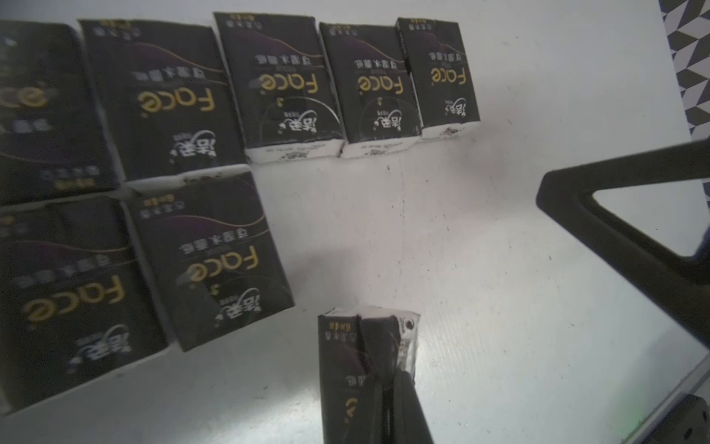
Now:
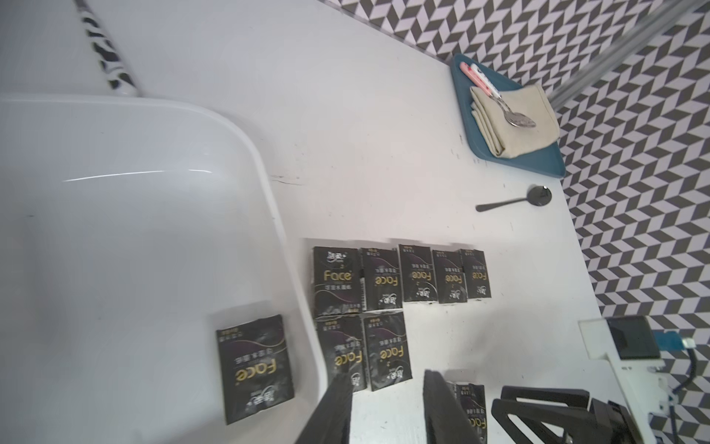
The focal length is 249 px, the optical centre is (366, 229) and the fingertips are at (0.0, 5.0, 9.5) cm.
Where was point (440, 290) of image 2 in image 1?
[350, 113]
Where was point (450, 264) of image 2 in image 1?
[371, 52]
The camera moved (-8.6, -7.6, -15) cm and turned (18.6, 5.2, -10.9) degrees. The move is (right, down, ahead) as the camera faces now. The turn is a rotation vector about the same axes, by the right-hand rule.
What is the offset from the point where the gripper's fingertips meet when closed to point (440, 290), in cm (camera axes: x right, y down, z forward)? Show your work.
Same point in image 1: (350, 113)
Lens distortion: small, but non-square pixels can throw off triangulation
Depth by eye ~ 30.3 cm
Right of the camera ~ 9.0 cm
Down from the camera ~ 6.8 cm
From the fingertips = (right, down, depth) - fingertips = (9.0, 6.8, 30.3) - (0.0, 5.0, 9.5) = (9.0, 1.8, 20.8) cm
Is that point where the fingertips would close? no
